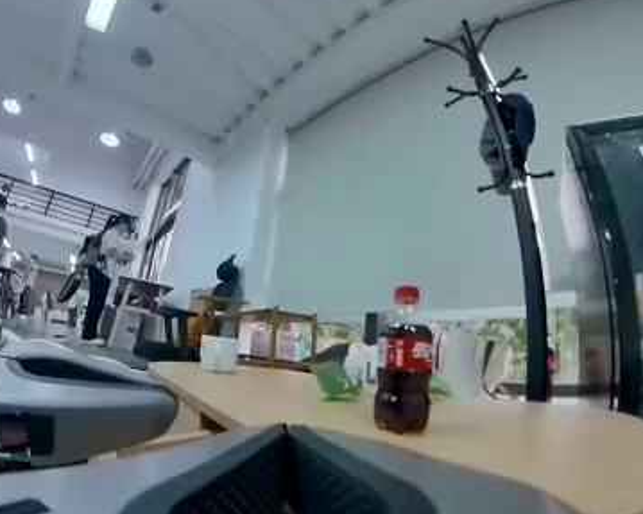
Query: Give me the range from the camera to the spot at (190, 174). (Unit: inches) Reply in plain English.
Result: Along the camera's viewing axis, the spot at (190, 174) is 151.0 in out.
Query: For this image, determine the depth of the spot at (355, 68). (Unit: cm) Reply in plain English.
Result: The distance from the camera to the spot at (355, 68) is 199.4 cm.
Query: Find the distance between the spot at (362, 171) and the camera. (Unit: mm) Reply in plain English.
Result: The z-distance from the camera to the spot at (362, 171) is 1790 mm.
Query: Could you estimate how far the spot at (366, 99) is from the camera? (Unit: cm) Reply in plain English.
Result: Relative to the camera, the spot at (366, 99) sits at a depth of 199.6 cm.
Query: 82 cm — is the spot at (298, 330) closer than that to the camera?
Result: no
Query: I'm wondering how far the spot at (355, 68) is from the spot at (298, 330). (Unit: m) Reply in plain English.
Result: From the spot at (298, 330) to the spot at (355, 68) it is 2.043 m.
